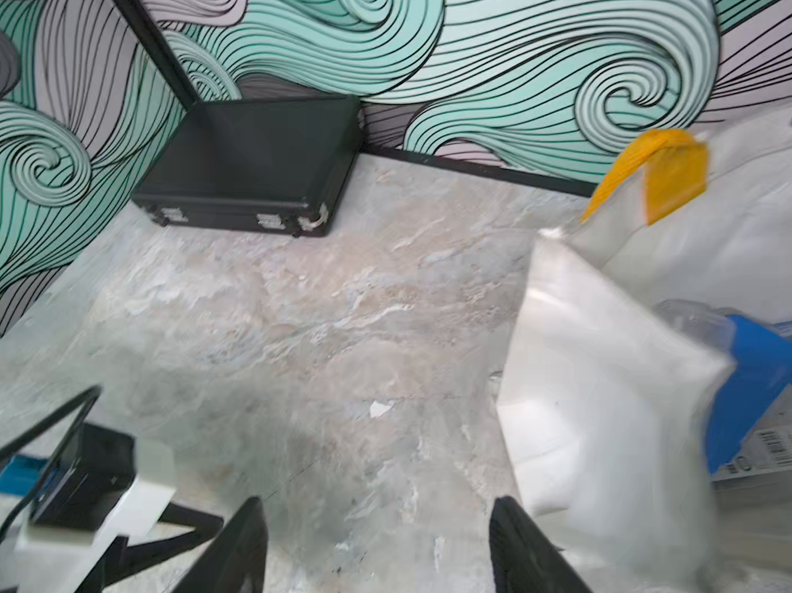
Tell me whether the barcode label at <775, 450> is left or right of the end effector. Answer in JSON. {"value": "right"}
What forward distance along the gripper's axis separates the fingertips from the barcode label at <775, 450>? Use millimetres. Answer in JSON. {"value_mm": 120}
